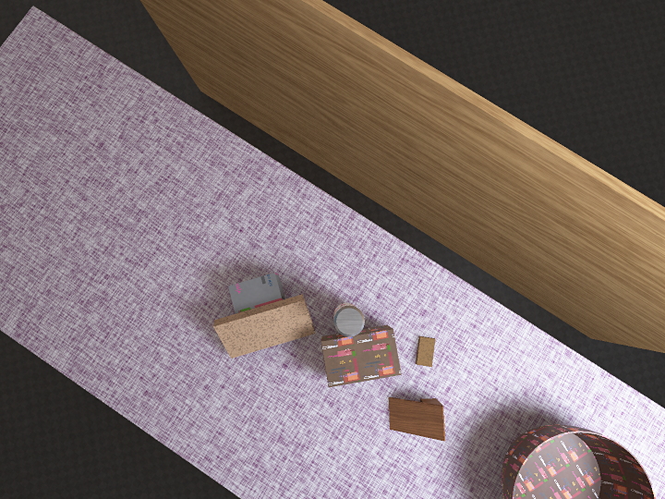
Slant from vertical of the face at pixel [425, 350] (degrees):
90 degrees
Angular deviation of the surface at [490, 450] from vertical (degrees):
90 degrees
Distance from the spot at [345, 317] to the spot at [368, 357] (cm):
11cm
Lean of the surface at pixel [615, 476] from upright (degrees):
20 degrees
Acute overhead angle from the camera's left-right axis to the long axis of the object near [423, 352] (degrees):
81 degrees
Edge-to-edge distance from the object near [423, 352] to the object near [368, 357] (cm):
4cm
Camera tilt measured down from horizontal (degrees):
84 degrees
